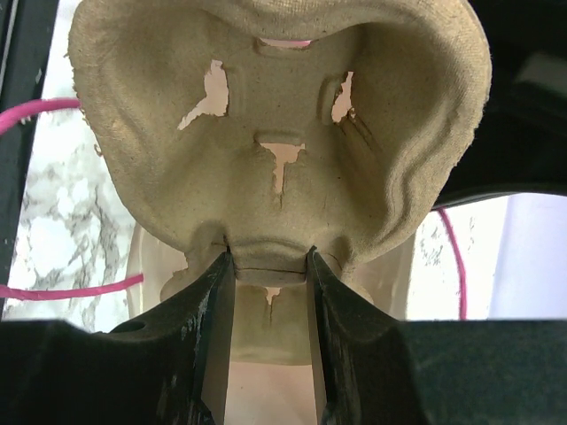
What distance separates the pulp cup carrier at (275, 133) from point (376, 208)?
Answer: 4.9 cm
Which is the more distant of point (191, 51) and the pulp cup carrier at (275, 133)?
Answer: The pulp cup carrier at (275, 133)
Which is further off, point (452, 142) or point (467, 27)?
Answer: Point (452, 142)
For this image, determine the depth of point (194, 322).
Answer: 8.0 cm
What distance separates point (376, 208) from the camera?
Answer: 12.3 cm
